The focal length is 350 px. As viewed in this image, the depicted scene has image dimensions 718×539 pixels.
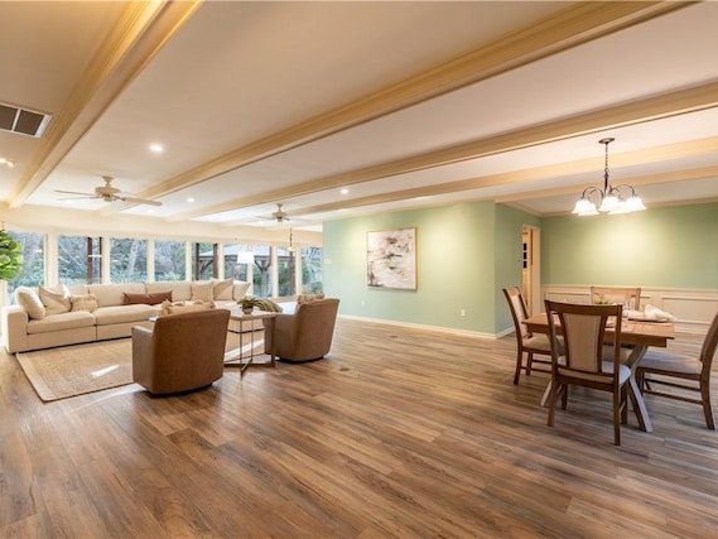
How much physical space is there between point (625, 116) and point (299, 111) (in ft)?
8.20

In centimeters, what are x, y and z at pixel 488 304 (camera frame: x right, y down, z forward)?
(217, 60, 607)

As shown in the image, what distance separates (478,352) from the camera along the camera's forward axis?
5.12 m

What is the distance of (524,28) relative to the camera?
1910mm

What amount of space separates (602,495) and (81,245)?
909 cm

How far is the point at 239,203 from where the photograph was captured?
6.50 meters

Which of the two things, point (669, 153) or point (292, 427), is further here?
point (669, 153)

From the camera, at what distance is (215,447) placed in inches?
95.1

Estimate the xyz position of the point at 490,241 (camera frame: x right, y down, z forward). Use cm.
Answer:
(219, -46, 606)

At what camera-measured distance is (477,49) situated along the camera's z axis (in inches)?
81.5

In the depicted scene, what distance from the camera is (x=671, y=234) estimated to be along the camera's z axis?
21.5 ft

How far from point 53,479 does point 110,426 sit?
0.69 m

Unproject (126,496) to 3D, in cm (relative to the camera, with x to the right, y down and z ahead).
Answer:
(-128, 125, 188)

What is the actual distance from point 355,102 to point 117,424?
311cm

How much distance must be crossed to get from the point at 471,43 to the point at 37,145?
13.8 feet

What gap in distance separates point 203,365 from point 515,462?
280cm

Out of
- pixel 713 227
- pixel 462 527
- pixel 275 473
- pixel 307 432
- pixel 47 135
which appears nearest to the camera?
pixel 462 527

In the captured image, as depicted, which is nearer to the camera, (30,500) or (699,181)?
(30,500)

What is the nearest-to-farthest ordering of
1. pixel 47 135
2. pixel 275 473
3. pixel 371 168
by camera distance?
pixel 275 473 → pixel 47 135 → pixel 371 168

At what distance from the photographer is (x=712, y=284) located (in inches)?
248

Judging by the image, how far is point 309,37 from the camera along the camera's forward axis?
6.26ft

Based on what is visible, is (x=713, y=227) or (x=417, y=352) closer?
(x=417, y=352)

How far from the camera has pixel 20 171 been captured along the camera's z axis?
14.3ft
